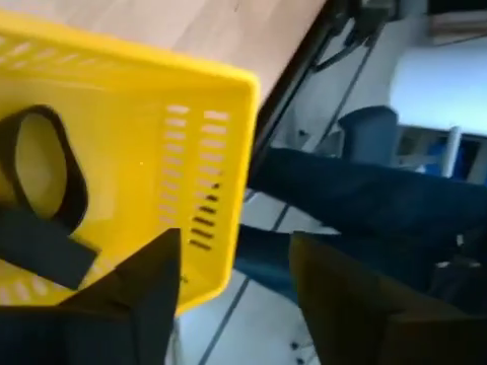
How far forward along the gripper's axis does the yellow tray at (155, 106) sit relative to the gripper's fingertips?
86 mm.

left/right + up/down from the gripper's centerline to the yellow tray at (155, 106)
Left by 36 mm / up by 35 mm.

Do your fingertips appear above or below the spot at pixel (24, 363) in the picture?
Above.

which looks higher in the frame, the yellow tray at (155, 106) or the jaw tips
The yellow tray at (155, 106).

